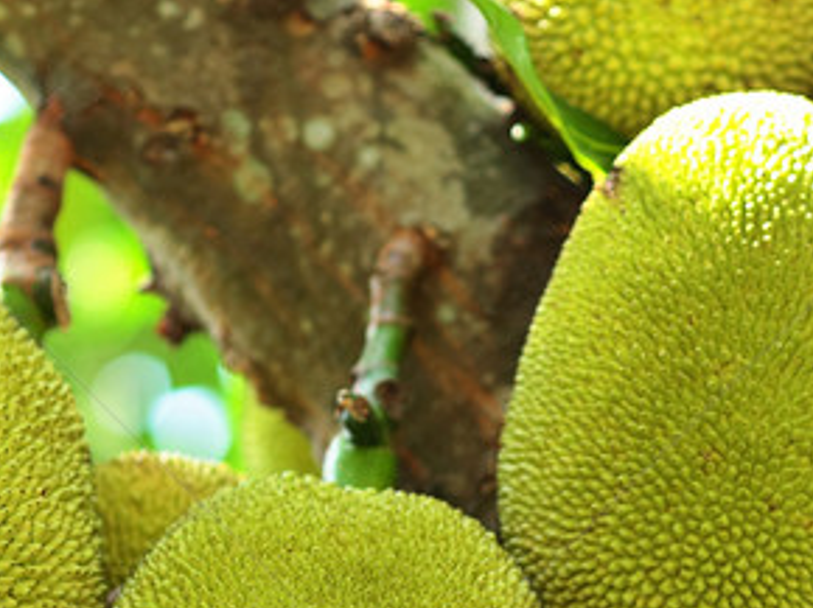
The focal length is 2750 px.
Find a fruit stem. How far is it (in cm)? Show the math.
Location: (377, 371)
Edge pixels: (354, 486), (407, 228)
Apparent size = √((407 − 354)² + (486 − 228)²) = 263 px
True size ≈ 12.8 cm
Distance from the camera = focal length × true size ÷ apparent size = 2750 × 12.8 ÷ 263 = 133.8 cm
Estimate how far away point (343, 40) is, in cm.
140.5
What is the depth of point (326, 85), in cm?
140.3
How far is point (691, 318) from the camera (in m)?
1.221
